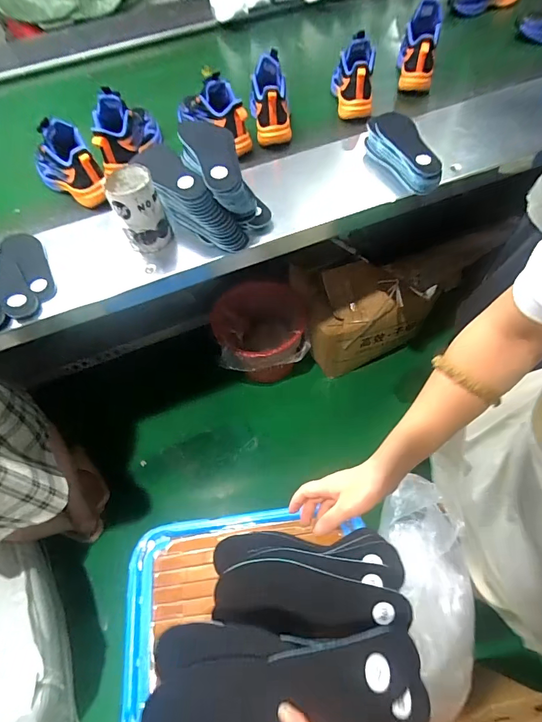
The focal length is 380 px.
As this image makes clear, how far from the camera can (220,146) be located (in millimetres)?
809

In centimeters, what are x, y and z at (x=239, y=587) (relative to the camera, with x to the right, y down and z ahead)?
(-4.2, 30.6, 47.5)

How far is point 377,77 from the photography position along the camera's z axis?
1356mm

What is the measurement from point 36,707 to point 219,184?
105.1 cm

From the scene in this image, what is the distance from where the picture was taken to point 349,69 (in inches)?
38.88

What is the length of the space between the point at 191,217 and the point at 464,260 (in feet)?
2.243

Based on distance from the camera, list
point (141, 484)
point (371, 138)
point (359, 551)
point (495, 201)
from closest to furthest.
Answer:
point (359, 551)
point (371, 138)
point (141, 484)
point (495, 201)

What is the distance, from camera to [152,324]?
4.190ft

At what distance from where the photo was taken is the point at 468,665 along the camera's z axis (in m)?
0.606

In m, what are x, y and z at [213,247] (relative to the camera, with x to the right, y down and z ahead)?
(-0.109, -0.213, 0.752)

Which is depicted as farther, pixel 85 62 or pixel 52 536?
pixel 85 62

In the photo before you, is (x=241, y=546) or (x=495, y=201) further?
(x=495, y=201)

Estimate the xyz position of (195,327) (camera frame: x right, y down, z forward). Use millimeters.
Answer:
(-262, -109, 1347)

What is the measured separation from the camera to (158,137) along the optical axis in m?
1.005

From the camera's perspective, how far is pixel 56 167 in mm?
873

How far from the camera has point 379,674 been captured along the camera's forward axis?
33.8 cm

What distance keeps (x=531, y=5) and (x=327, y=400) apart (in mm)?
1619

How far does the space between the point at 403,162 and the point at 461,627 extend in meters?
0.911

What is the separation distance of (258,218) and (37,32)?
2032 mm

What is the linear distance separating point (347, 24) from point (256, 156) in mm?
1235

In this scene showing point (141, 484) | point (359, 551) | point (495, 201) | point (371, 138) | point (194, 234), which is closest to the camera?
point (359, 551)

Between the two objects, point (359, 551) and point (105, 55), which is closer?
point (359, 551)

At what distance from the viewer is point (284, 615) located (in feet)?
1.515
